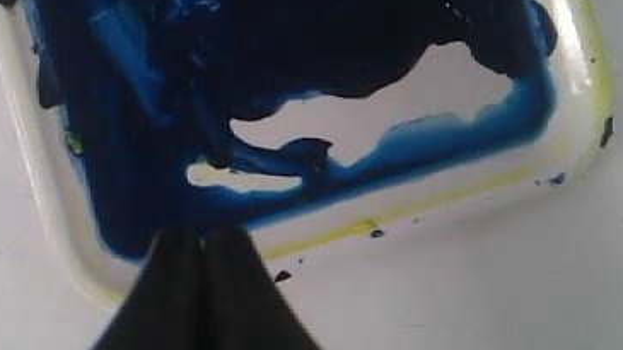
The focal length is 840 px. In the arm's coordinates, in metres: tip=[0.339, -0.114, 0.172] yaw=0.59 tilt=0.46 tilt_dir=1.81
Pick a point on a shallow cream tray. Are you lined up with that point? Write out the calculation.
Shallow cream tray: pixel (43, 192)
Where the gripper would land: (116, 199)
Offset right in the image ≈ -0.024 m
Offset up in the image ≈ 0.003 m
Image right, in the arm's axes = (cos(yaw), sin(yaw)) = (cos(0.59), sin(0.59)) = (0.831, 0.556)
Image up, in the arm's axes = (-sin(yaw), cos(yaw)) = (-0.556, 0.831)
Move = offset right * image right + offset up * image up = -0.024 * (0.831, 0.556) + 0.003 * (-0.556, 0.831) = (-0.022, -0.011) m
Goal = tip + move = (0.339, -0.114) + (-0.022, -0.011) = (0.317, -0.125) m
Distance to move = sqrt((-0.022)^2 + (-0.011)^2) = 0.025 m
Lined up (within 0.02 m)? 0.025 >= 0.02, so no
